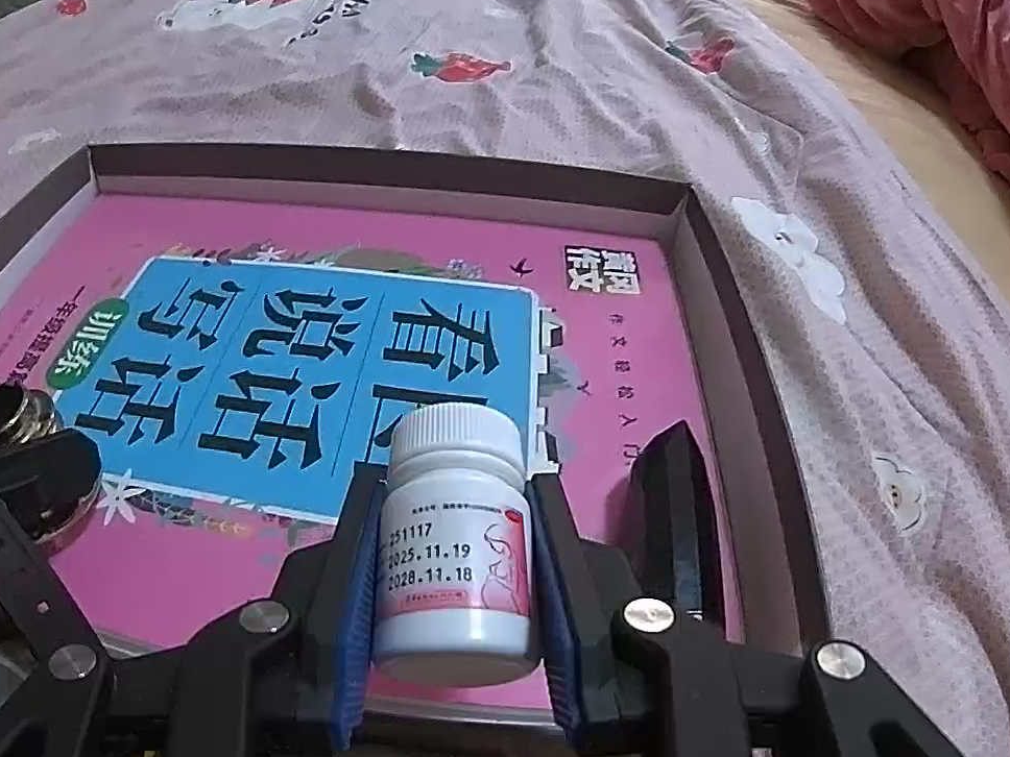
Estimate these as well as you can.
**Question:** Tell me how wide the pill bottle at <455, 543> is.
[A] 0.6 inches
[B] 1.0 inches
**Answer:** B

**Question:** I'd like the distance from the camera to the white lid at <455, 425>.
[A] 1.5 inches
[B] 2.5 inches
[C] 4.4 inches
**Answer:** C

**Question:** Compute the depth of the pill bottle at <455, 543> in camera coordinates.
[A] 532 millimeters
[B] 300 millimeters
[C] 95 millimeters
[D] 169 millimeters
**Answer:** C

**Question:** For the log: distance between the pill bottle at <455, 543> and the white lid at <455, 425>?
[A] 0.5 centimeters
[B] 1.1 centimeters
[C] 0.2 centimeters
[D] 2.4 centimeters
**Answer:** D

